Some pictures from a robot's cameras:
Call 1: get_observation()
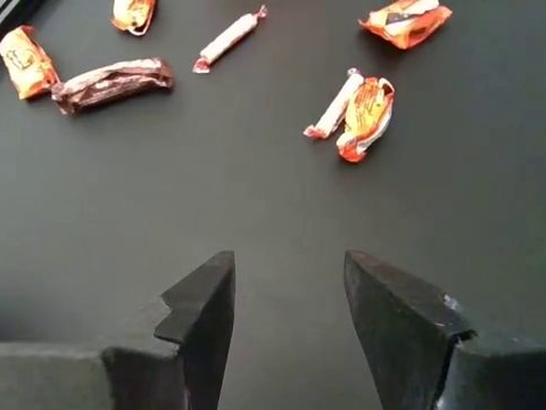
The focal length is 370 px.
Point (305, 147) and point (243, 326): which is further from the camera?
Point (305, 147)
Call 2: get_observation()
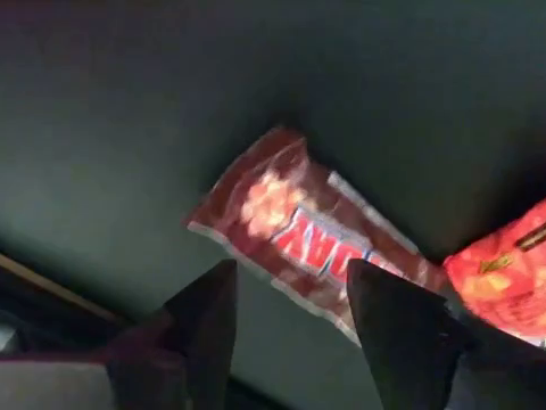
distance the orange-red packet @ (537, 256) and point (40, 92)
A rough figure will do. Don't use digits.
Sixteen centimetres
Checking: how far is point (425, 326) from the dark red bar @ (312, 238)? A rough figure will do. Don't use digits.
Six centimetres
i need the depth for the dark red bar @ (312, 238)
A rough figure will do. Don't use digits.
Twelve centimetres
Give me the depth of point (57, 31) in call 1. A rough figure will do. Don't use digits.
Thirty-five centimetres
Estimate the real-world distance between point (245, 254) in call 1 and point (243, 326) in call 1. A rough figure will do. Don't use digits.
Five centimetres
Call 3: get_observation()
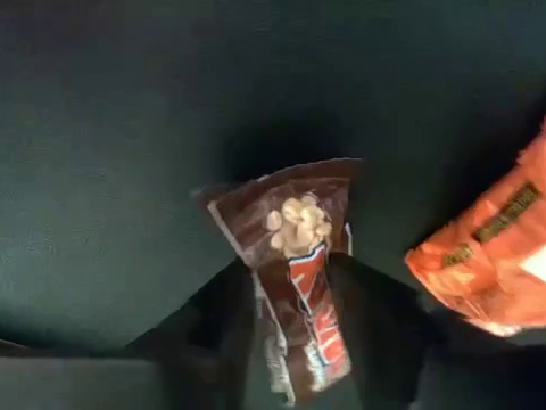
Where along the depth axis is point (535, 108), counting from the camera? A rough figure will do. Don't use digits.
Eleven centimetres
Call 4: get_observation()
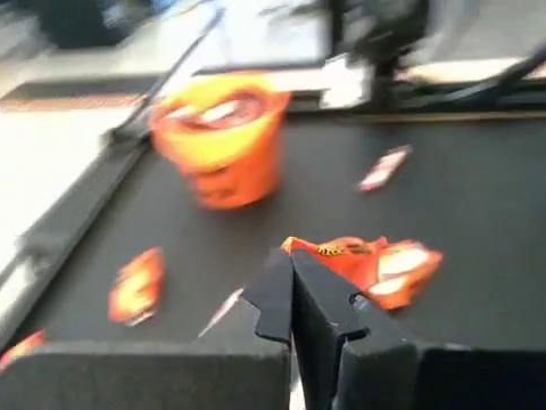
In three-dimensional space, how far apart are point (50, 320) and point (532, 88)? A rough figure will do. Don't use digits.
Sixty-nine centimetres
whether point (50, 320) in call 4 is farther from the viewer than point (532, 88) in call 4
No
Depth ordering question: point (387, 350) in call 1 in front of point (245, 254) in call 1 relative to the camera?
Yes
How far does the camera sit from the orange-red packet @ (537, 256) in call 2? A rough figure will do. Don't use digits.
Twelve centimetres
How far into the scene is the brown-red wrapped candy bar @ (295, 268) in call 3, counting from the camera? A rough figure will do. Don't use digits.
Ten centimetres
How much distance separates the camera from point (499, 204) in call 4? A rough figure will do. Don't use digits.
Forty-one centimetres
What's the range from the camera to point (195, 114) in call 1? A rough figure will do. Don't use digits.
Thirty-one centimetres
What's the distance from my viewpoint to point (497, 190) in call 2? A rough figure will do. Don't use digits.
Thirteen centimetres
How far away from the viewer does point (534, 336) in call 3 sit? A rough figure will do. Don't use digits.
Eighteen centimetres
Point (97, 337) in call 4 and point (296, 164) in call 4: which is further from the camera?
Point (296, 164) in call 4
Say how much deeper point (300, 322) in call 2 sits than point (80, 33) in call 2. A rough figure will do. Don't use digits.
Seven centimetres
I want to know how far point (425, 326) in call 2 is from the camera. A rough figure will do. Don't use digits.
Six centimetres
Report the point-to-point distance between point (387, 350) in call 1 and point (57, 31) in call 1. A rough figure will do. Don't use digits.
Forty-one centimetres
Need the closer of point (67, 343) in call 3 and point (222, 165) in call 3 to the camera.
Point (222, 165) in call 3
